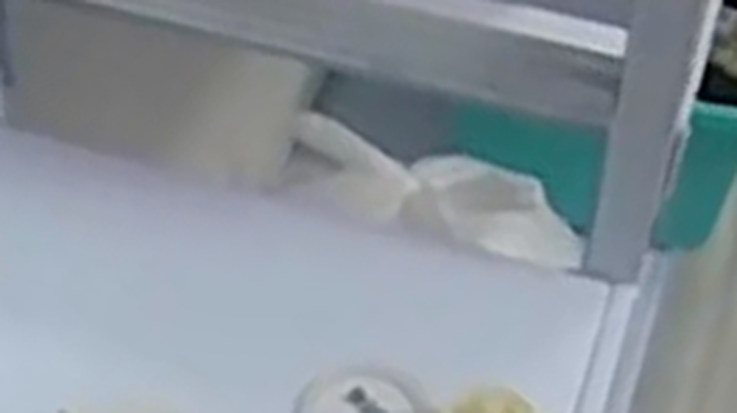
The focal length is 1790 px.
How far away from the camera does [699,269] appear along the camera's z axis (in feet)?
6.465

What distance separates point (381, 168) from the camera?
1631 millimetres

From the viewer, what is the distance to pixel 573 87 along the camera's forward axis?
0.778 metres

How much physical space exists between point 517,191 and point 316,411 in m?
0.828

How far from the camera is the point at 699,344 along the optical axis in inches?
81.03

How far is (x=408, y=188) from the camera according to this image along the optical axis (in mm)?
1619

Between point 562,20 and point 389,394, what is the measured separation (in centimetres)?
18.2

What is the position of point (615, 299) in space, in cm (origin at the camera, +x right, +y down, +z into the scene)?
(11.0, 4.2, 82.1)

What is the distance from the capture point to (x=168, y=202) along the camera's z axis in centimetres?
87.3

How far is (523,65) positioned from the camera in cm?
78.3

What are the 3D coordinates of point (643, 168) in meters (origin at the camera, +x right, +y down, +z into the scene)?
(0.123, -0.017, 0.823)

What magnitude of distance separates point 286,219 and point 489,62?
138 millimetres

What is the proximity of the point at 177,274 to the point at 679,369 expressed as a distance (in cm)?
127.8

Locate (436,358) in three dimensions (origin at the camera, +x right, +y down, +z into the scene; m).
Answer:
(0.032, 0.072, 0.857)

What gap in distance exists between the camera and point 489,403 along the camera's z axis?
733 mm

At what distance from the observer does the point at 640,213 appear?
83.4 cm
